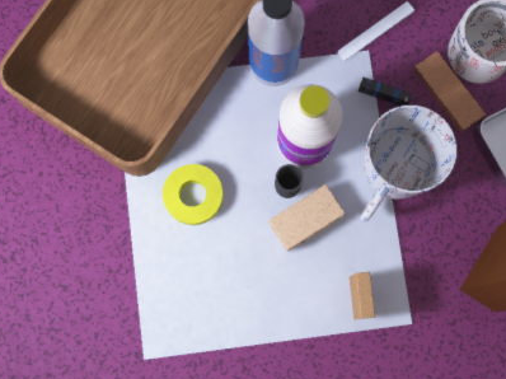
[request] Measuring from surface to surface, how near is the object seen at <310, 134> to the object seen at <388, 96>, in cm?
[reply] Around 5.7 cm.
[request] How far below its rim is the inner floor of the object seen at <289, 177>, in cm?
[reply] Around 3.8 cm.
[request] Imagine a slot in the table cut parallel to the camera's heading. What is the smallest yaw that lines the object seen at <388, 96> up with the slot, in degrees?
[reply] Around 68°.
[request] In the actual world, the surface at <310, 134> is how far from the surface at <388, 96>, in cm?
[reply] Around 16.4 cm.
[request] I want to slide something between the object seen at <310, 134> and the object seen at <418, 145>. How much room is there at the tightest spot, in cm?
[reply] Around 3.3 cm.
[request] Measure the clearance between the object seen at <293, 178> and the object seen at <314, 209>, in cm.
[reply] Around 1.0 cm.
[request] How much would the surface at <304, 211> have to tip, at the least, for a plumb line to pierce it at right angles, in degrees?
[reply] Around 0°.
